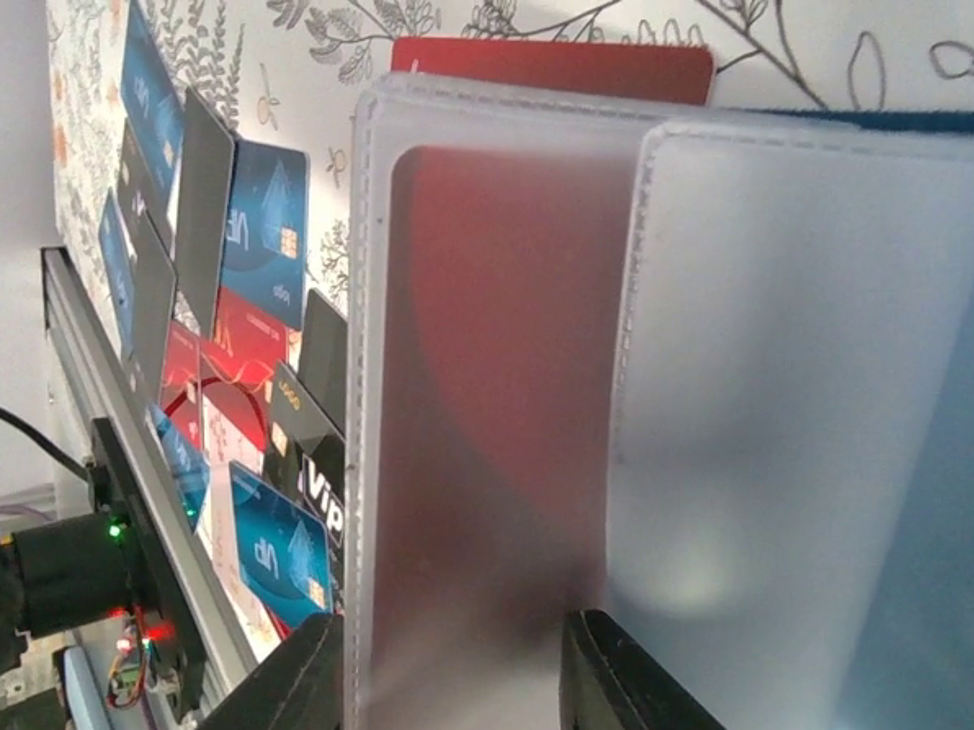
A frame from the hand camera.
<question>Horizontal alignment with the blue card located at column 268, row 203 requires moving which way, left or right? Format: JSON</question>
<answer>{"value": "left"}</answer>
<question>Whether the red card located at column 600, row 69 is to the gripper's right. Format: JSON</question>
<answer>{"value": true}</answer>
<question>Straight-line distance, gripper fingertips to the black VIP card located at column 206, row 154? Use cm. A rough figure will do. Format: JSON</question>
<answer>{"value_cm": 23}</answer>
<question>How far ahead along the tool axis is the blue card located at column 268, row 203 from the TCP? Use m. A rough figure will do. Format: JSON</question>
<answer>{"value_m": 0.16}</answer>
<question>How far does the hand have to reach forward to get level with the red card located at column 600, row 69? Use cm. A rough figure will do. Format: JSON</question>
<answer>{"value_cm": 6}</answer>
